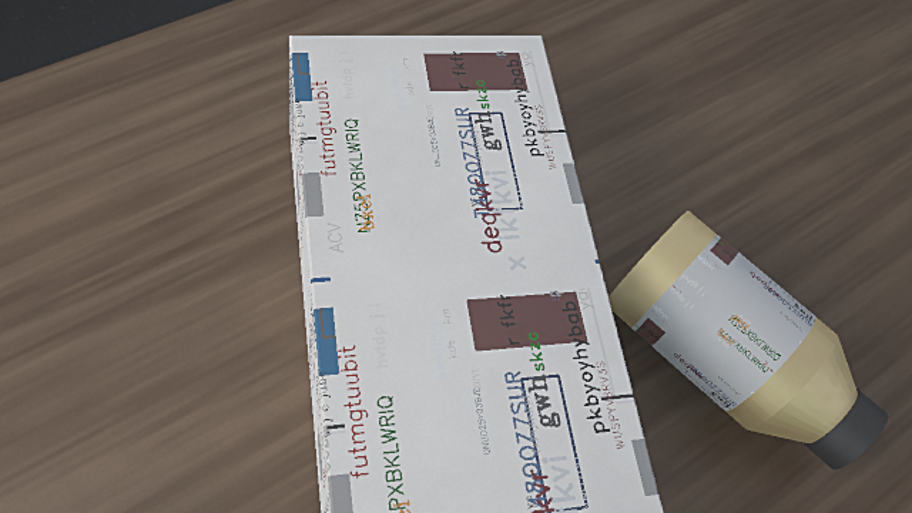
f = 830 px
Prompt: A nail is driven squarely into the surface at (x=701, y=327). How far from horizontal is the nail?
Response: approximately 41°

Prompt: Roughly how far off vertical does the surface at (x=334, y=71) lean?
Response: approximately 90°

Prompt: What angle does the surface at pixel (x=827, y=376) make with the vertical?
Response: approximately 58°

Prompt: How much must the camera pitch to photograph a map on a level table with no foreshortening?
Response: approximately 29°

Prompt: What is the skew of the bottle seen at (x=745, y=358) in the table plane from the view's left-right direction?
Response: approximately 43°

